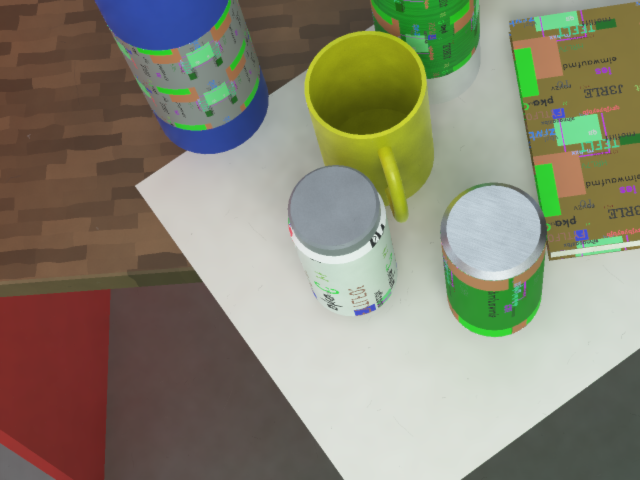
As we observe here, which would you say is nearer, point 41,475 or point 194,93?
point 194,93

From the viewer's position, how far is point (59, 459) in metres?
1.51

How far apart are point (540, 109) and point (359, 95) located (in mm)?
133

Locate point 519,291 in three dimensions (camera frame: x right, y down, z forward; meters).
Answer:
(0.127, 0.033, 0.826)

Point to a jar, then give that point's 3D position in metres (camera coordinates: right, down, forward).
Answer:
(343, 239), at (0.015, 0.000, 0.809)

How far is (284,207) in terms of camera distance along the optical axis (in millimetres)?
964

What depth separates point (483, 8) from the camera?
1007mm

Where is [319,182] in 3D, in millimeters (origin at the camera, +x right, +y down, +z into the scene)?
(0, -37, 825)

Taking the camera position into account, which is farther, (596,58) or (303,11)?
(303,11)

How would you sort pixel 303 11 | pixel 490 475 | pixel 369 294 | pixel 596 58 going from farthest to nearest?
pixel 490 475, pixel 303 11, pixel 596 58, pixel 369 294

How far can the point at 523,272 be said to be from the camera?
0.80 m

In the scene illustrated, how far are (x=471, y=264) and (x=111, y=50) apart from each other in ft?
1.28

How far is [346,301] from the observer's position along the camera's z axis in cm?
89.0

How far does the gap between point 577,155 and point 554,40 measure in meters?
0.10

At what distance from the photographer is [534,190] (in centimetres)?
94.4

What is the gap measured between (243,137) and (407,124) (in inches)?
6.74

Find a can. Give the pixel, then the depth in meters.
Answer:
(494, 258), 0.798 meters

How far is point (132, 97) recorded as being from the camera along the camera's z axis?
3.337ft

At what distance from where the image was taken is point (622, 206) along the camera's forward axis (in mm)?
913
